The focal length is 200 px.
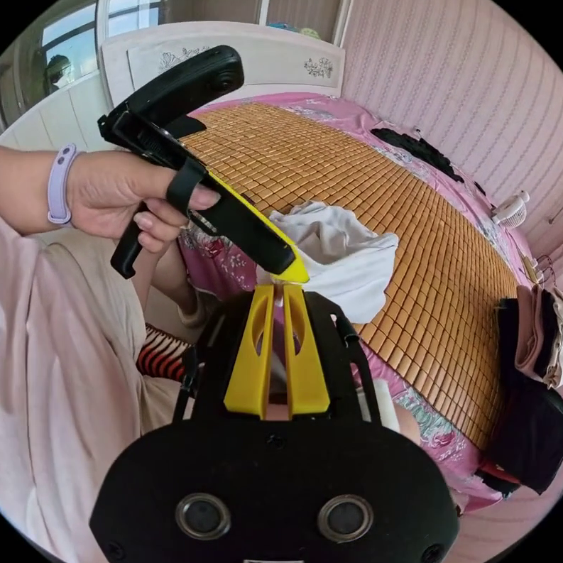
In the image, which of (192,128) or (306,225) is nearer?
(306,225)

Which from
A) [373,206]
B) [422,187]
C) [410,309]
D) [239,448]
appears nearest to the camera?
[239,448]

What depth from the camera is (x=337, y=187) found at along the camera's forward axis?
616 millimetres

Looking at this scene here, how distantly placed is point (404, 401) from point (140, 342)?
52.9 centimetres

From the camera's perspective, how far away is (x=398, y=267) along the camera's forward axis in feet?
1.585

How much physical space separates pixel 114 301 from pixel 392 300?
561mm

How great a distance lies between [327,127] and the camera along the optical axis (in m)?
0.954

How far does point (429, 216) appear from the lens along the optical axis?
655 mm

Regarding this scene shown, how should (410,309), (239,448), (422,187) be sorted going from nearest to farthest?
(239,448)
(410,309)
(422,187)

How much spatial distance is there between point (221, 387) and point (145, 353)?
1.104ft

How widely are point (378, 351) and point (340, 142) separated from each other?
3.226ft

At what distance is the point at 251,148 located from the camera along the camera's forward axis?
2.220 ft

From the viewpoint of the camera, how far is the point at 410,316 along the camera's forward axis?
415mm

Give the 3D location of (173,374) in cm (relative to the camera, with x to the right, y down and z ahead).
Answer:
(-18.7, 16.1, 29.2)

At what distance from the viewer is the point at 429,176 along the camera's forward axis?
899mm

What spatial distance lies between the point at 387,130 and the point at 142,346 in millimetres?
1763

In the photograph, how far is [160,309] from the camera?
0.952 metres

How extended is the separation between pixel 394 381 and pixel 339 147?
3.165ft

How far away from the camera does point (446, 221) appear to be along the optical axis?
672 millimetres

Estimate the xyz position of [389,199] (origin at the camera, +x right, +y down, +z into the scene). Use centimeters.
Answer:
(40.4, -30.5, 64.7)

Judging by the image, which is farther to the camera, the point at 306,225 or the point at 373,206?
the point at 373,206

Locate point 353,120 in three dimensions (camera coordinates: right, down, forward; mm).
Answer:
(564, -1233, 1176)

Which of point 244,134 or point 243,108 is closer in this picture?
point 244,134
